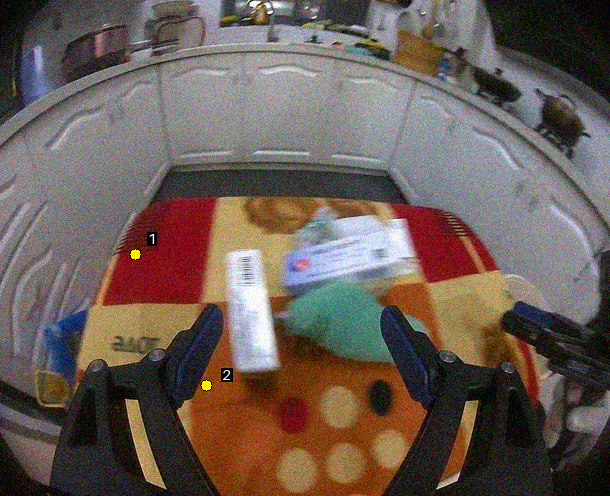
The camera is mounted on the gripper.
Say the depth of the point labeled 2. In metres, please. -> 0.163 m
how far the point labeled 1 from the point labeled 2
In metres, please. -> 0.185 m
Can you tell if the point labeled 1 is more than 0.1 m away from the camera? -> Yes
